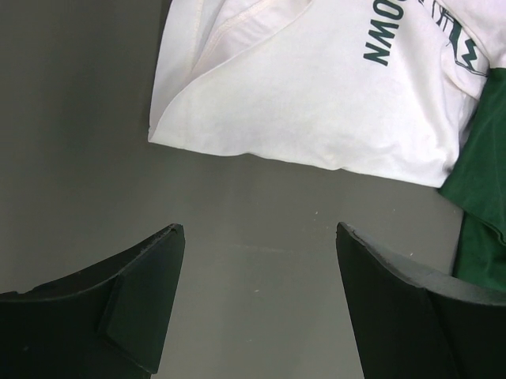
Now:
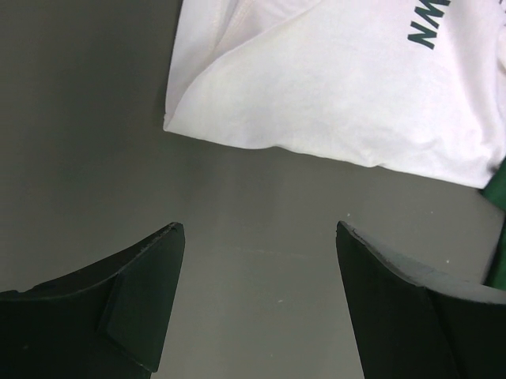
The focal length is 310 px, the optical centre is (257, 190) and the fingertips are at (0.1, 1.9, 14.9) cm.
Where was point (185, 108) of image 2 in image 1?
[166, 122]
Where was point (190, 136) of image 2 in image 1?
[171, 146]
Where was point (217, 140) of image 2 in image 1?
[196, 149]
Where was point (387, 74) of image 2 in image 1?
[346, 88]
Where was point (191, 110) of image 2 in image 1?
[172, 124]
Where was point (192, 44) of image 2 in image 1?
[172, 67]
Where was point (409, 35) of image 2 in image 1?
[364, 54]
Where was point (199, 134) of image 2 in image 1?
[179, 144]
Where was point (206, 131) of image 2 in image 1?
[185, 141]
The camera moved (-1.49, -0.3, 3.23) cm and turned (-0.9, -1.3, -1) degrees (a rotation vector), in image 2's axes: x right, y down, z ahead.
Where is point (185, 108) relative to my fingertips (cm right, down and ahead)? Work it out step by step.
Match in image 1: (166, 122)
Lens distortion: small
Corrected for the turn = (166, 122) rotated by (0.9, 1.3, 1) degrees = (175, 116)
Parallax in x = 175 − 185 = -10 px
Pixels from centre = 175 − 257 = -82 px
Depth = (focal length × move right − pixels from centre × move ahead) ÷ parallax = (310 × (-1.49) − (-82) × 3.23) ÷ (-10) = (-461.9 − (-264.86)) ÷ (-10) = -197.04 ÷ (-10) = 19.7 cm
Right of the camera = (x − centre x) × depth ÷ focal length = (185 − 257) × 19.7 ÷ 310 = -4.6 cm
Down from the camera = (y − centre y) × depth ÷ focal length = (108 − 190) × 19.7 ÷ 310 = -5.2 cm
Offset = (right, down, depth) − fingertips = (-4.6, -5.2, 19.7) − (0.1, 1.9, 14.9) = (-4.7, -7.1, 4.8) cm
Would the fingertips close on that exact spot? no
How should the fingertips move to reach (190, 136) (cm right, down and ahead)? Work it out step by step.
Match in image 1: (171, 146)
Lens distortion: small
Corrected for the turn = (171, 146) rotated by (0.9, 1.3, 1) degrees = (179, 140)
Parallax in x = 179 − 190 = -11 px
Pixels from centre = 179 − 257 = -78 px
Depth = (focal length × move right − pixels from centre × move ahead) ÷ parallax = (310 × (-1.49) − (-78) × 3.23) ÷ (-11) = (-461.9 − (-251.94)) ÷ (-11) = -209.96 ÷ (-11) = 19.1 cm
Right of the camera = (x − centre x) × depth ÷ focal length = (190 − 257) × 19.1 ÷ 310 = -4.1 cm
Down from the camera = (y − centre y) × depth ÷ focal length = (136 − 190) × 19.1 ÷ 310 = -3.3 cm
Offset = (right, down, depth) − fingertips = (-4.1, -3.3, 19.1) − (0.1, 1.9, 14.9) = (-4.2, -5.2, 4.2) cm
Would the fingertips close on that exact spot? no
